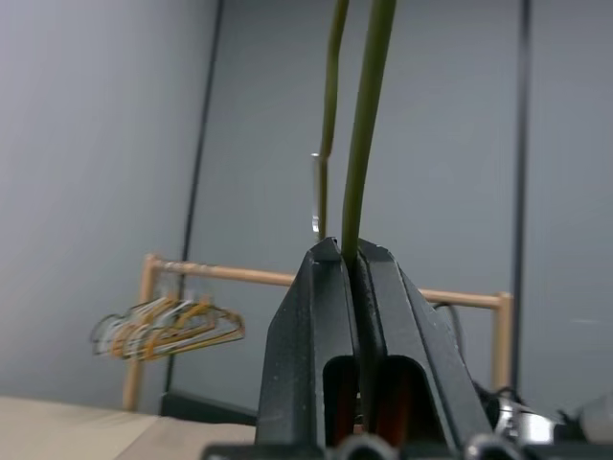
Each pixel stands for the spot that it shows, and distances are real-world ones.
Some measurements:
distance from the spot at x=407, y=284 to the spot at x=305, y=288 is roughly 2.0 cm
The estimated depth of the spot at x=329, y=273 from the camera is 7.4 cm.
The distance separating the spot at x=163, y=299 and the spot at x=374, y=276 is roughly 77.0 cm.
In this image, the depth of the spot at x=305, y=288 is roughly 7.2 cm.
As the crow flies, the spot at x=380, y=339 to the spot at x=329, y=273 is 1.7 cm.
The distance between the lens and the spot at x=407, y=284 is 7.4 cm.
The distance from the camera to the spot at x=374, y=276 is 7.4 cm.
